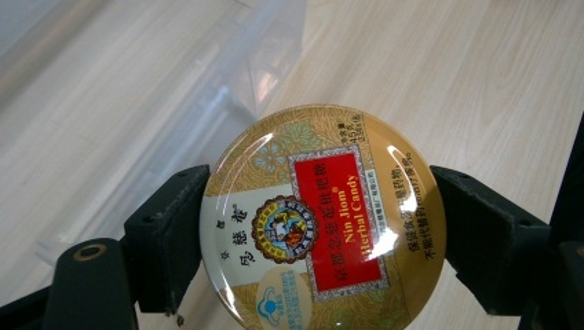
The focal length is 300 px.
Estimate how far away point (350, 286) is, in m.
0.077
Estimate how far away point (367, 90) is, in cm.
24.6
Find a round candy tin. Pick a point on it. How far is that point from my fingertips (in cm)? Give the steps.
Where the fingertips would meet: at (319, 182), depth ≈ 11.2 cm
Round candy tin: at (322, 224), depth ≈ 7.8 cm
Forward = object depth − fingertip depth = 7.8 − 11.2 = -3.4 cm
Right of the fingertips ≈ -0.2 cm
Down from the fingertips ≈ 0.9 cm
Distance = √(forward² + right² + down²) = √((-3.4)² + (-0.2)² + 0.9²) = 3.5 cm
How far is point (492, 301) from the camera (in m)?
0.070
